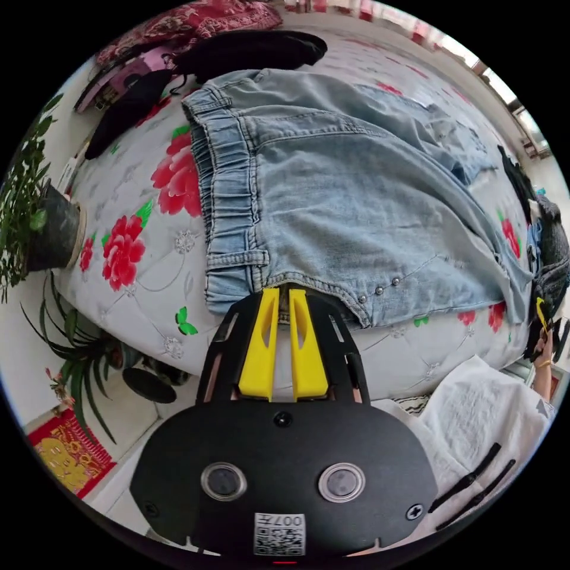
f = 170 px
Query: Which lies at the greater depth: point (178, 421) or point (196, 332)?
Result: Point (196, 332).
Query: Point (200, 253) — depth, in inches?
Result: About 6.7 in.
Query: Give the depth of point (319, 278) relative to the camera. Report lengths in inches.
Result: About 6.2 in.
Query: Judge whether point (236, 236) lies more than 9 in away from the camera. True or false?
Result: False.
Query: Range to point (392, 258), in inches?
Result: About 6.1 in.
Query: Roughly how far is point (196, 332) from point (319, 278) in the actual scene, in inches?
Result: About 5.7 in.
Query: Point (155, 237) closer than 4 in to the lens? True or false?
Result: False.
